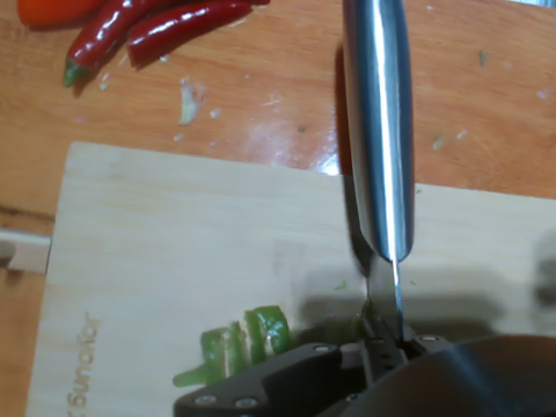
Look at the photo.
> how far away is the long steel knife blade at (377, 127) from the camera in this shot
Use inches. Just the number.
6.9
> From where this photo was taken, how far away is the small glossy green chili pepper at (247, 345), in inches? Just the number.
10.0
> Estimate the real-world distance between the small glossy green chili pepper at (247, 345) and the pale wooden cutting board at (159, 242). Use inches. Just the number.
2.6
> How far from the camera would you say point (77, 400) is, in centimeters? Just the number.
25.9
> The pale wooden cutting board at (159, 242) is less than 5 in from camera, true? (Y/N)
N.
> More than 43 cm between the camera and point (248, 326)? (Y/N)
N.
